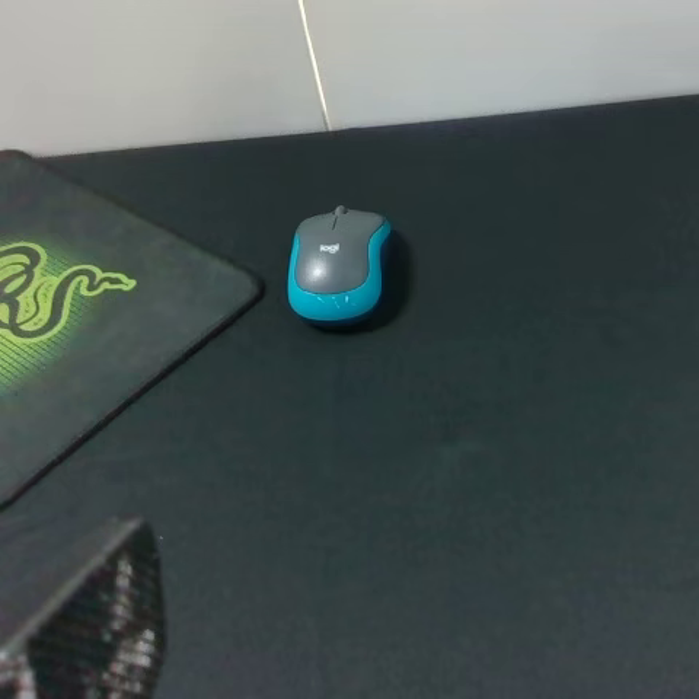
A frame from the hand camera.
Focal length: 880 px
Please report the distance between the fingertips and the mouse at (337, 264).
0.391 m

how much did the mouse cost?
Can't tell the price from a photo.

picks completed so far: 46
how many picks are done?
46 picks

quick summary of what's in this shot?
A grey and blue Logi mouse sits on a dark surface next to a black mat with a green snake design, with a pale wall behind and part of a dark textured object at the lower left.

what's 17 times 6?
17 times 6 is 102.

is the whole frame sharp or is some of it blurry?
It's a bit soft overall, and the object at the bottom-left corner is blurry.

